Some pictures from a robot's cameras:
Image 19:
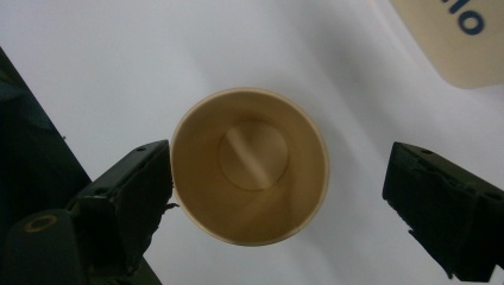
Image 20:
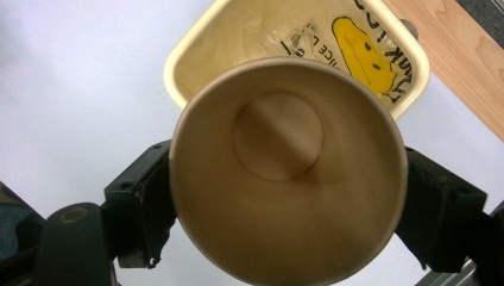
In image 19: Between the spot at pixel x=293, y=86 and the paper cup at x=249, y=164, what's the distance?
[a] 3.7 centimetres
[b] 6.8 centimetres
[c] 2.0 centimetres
b
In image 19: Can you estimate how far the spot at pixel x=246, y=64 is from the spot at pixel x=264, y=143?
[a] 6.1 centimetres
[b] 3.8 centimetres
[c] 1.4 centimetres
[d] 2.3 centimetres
a
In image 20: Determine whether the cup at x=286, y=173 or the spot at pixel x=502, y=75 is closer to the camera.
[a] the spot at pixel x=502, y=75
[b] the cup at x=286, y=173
b
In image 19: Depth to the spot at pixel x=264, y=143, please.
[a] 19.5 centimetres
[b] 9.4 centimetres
a
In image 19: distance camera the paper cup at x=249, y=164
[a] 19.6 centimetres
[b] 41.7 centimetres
a
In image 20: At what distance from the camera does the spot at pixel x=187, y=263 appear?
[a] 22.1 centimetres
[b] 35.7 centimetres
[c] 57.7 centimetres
b
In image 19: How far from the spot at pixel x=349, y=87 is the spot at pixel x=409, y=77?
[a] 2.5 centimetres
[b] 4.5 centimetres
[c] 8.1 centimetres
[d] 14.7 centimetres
b
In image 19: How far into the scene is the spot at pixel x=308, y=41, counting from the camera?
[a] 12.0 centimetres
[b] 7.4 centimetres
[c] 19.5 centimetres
c
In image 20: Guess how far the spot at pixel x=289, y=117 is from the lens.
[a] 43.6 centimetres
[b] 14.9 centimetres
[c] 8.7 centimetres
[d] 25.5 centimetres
b
